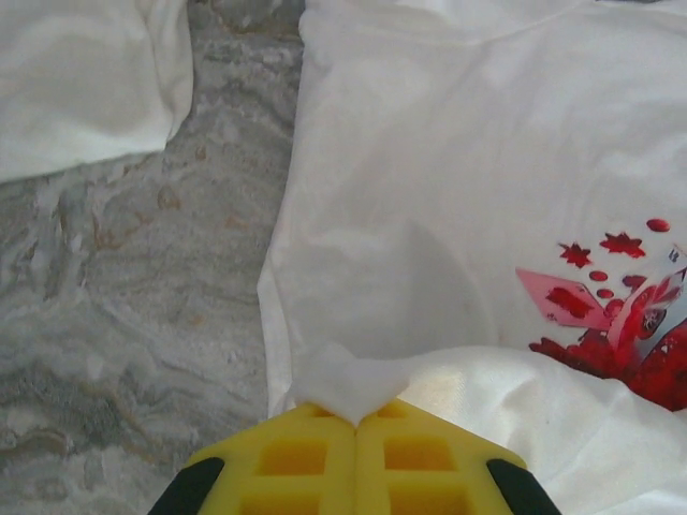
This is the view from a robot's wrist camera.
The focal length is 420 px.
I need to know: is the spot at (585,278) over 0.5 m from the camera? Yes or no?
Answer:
No
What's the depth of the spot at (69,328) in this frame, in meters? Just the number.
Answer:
0.250
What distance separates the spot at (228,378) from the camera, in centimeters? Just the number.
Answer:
25.0
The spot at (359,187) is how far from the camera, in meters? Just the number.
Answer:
0.254
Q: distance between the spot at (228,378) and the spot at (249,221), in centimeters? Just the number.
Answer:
9.4
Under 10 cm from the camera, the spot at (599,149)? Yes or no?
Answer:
No
